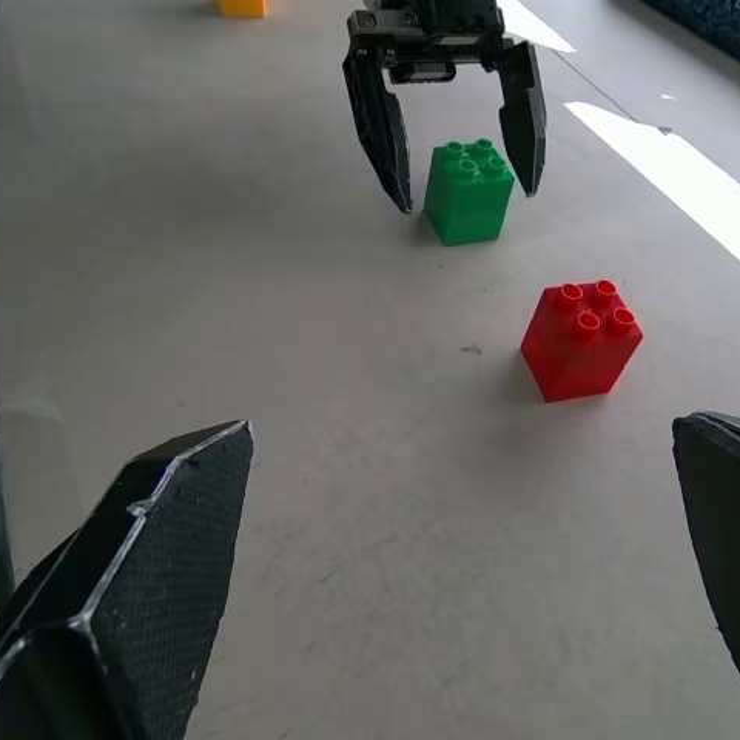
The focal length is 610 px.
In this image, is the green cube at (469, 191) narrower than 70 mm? Yes.
